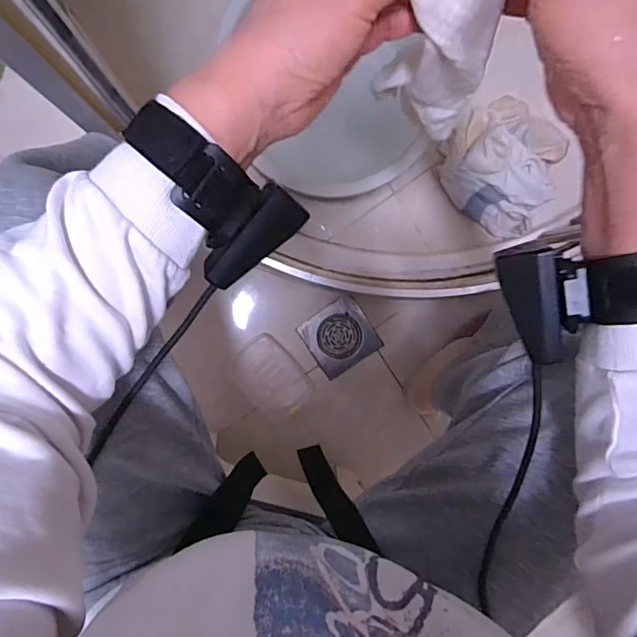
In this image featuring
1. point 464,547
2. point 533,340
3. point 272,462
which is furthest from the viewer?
point 272,462

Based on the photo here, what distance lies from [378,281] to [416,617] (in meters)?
0.497

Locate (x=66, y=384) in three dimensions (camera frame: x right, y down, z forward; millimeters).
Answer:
(-129, 34, 237)

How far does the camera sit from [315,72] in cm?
24.1

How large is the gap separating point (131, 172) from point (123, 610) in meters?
0.194

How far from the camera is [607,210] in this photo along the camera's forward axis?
0.267m

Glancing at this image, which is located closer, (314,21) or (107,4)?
(314,21)

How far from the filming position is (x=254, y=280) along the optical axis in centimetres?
73.4

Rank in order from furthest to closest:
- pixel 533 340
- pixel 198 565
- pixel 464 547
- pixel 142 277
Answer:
pixel 464 547 > pixel 533 340 > pixel 142 277 > pixel 198 565

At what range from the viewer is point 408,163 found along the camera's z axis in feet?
2.163

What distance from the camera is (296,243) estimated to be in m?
0.713

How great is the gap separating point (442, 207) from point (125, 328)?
60.3 centimetres

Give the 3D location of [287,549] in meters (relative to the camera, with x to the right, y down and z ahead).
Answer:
(-0.017, 0.122, 0.248)

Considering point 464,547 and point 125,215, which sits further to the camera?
point 464,547

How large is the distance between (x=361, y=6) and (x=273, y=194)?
0.095m

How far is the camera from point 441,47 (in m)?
0.286

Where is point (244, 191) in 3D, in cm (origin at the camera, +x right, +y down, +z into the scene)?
(-4.2, -6.9, 27.4)

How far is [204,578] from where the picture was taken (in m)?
0.214

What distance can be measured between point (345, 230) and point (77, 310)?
1.853 feet

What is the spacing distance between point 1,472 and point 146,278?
112mm

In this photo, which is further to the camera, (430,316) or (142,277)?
(430,316)

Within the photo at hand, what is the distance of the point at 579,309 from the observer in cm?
28.6

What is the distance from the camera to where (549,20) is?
0.246m
